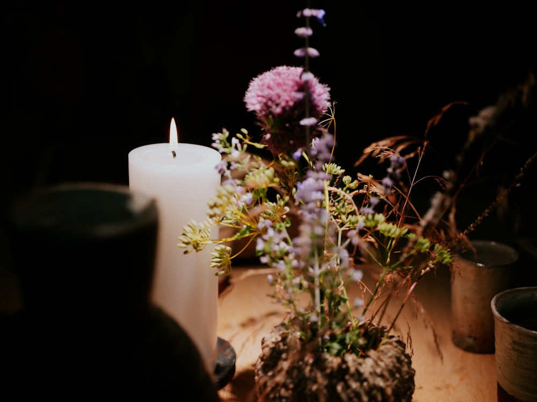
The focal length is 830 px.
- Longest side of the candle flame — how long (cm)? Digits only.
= 2.4
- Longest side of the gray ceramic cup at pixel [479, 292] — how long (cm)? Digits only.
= 9.6
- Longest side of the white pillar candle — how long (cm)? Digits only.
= 18.9
